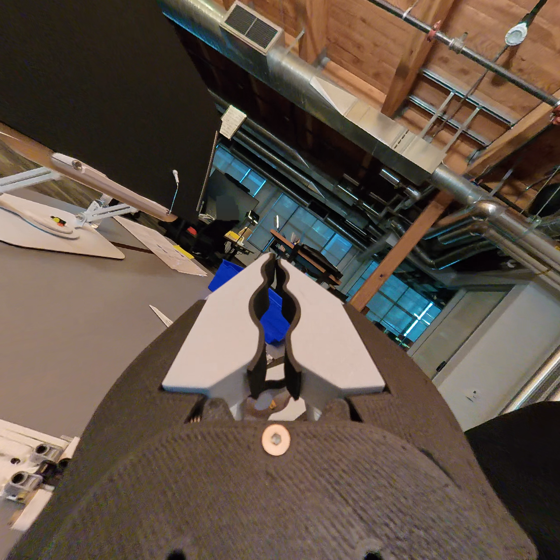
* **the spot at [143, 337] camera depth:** 34 centimetres.
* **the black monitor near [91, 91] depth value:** 31 centimetres.
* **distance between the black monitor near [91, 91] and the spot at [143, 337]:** 34 centimetres.
